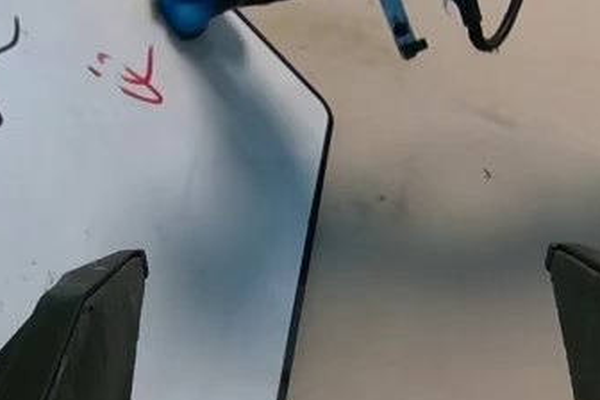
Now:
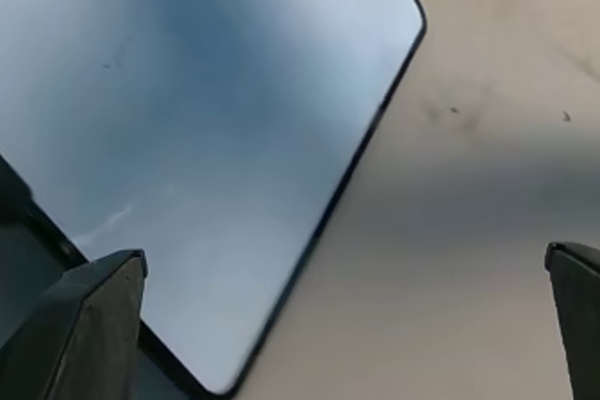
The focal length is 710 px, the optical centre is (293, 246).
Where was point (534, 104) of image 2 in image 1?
[454, 169]
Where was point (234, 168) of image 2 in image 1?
[191, 348]
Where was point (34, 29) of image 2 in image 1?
out of view
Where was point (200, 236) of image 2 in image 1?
out of view
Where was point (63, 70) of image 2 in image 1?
out of view
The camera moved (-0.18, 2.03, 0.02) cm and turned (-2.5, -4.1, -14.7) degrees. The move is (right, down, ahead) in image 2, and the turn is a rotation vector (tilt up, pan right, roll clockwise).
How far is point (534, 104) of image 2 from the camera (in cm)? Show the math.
Same point in image 1: (454, 169)
Lens distortion: small
With the camera's turn undone = (454, 169) rotated by (2.5, 4.1, 14.7) degrees = (527, 187)
Disparity in y = 187 - 104 = 83 px
Pixels from centre = 187 - 246 = -59 px
Depth = (focal length * move down - pixels from centre * move ahead) / disparity = (710 * 2.03 - (-59) * 0.02) / 83 = (1441.3 - (-1.18)) / 83 = 1442.48 / 83 = 17.4 cm
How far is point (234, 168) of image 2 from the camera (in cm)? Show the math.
Same point in image 1: (191, 348)
Lens distortion: small
With the camera's turn undone = (191, 348) rotated by (2.5, 4.1, 14.7) degrees = (224, 294)
Disparity in y = 294 - 168 = 126 px
Pixels from centre = 294 - 246 = 48 px
Depth = (focal length * move down - pixels from centre * move ahead) / disparity = (710 * 2.03 - 48 * 0.02) / 126 = (1441.3 - 0.96) / 126 = 1440.34 / 126 = 11.4 cm
